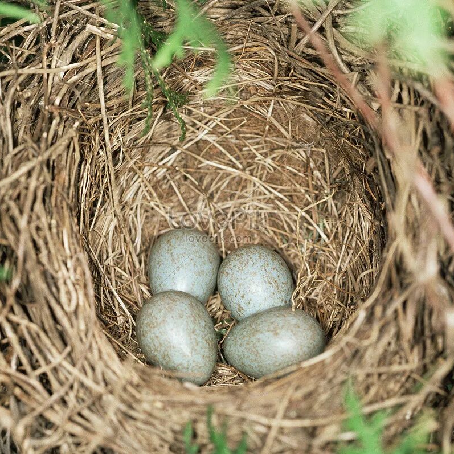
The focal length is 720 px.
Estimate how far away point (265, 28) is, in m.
0.199
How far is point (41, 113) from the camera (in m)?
0.179
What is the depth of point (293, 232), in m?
0.230
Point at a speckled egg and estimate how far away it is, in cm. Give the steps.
Position in the image: (273, 341)
Edge pixels: (223, 352), (322, 330)
Apparent span = √((322 - 223)² + (352 - 330)²) = 101 px
Physical span ≈ 2.7 cm
Distance = focal length · physical span / apparent span = 720 · 2.7 / 101 = 19.2 cm
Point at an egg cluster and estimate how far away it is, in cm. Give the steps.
Position in the image: (239, 294)
Edge pixels: (150, 286), (324, 341)
Apparent span = √((324 - 150)² + (341 - 286)²) = 182 px
Physical span ≈ 5.1 cm
Distance = focal length · physical span / apparent span = 720 · 5.1 / 182 = 20.2 cm
